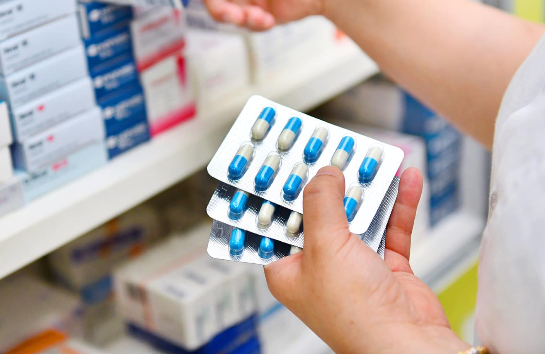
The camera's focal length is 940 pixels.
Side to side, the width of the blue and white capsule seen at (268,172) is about 8 mm.
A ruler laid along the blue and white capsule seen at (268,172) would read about 19 mm.
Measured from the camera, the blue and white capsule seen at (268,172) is 440 mm away.
